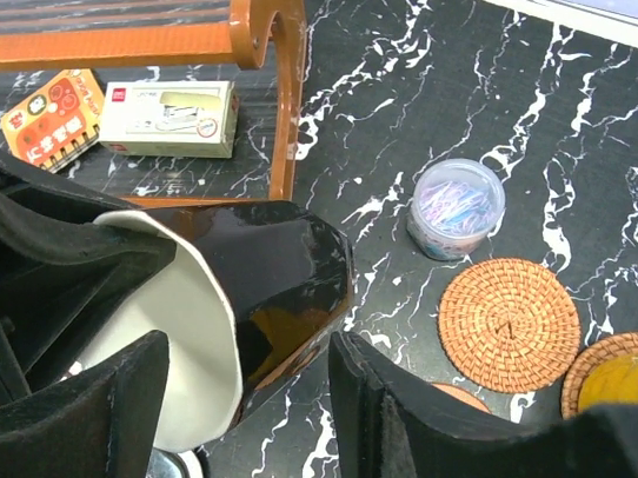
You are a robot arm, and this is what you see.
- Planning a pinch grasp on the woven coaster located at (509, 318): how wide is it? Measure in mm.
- My estimate is 96 mm.
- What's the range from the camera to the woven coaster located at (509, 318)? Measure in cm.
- 33.6 cm from the camera.
